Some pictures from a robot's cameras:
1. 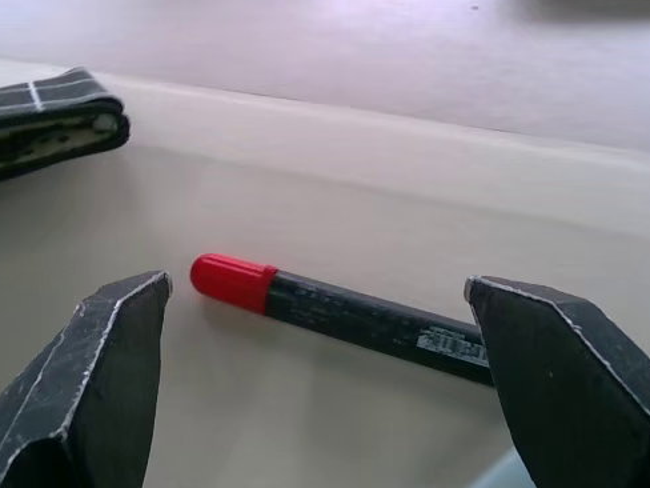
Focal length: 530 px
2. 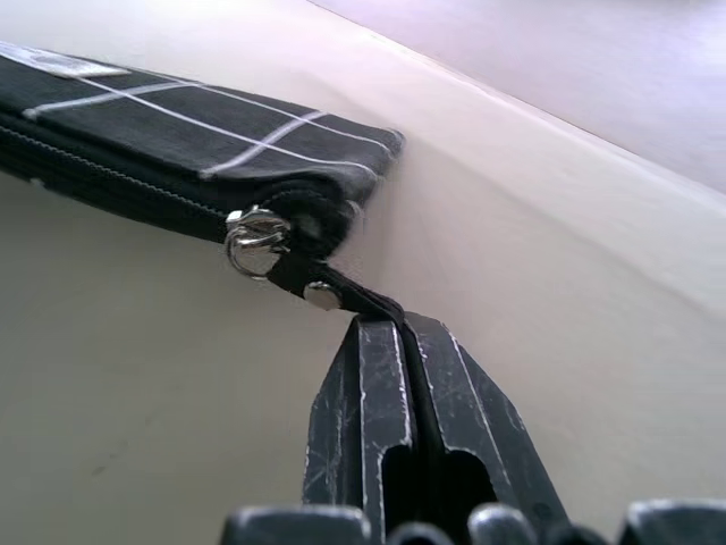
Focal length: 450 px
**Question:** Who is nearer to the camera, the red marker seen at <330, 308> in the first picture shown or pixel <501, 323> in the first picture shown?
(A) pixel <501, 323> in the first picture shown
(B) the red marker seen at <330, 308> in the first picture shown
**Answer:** A

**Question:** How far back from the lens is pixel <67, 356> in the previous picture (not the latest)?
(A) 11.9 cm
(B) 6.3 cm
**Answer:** B

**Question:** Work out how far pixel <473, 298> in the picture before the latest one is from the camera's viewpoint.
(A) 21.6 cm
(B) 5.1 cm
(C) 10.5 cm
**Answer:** C

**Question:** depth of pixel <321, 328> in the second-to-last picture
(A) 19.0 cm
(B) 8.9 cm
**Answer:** A

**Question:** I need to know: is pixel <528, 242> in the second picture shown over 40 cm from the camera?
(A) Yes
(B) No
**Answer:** B

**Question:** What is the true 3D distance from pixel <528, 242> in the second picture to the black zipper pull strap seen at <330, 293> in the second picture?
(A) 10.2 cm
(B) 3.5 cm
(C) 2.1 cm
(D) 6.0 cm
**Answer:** A

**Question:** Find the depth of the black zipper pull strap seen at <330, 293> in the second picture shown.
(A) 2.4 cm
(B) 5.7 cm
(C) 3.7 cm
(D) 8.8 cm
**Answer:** D

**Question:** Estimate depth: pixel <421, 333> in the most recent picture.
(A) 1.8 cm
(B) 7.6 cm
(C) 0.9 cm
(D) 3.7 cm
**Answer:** B

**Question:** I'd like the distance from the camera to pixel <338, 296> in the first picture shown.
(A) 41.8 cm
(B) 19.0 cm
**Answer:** B

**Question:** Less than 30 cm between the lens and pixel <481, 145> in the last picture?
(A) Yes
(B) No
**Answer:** A

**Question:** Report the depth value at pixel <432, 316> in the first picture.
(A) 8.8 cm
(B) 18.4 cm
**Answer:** B

